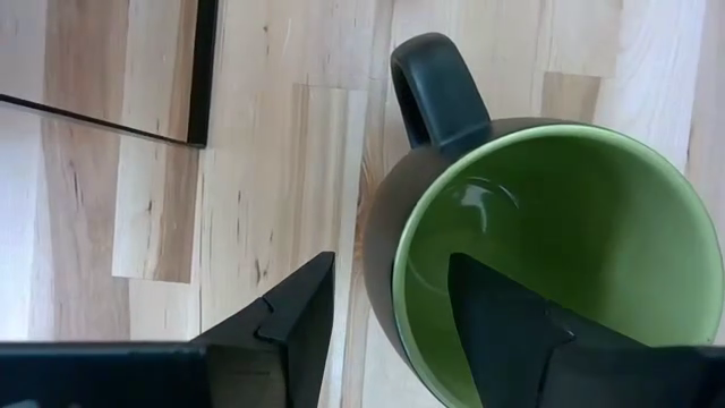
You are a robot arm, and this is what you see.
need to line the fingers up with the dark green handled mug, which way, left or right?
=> right
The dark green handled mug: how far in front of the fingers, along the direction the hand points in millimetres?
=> around 48 mm
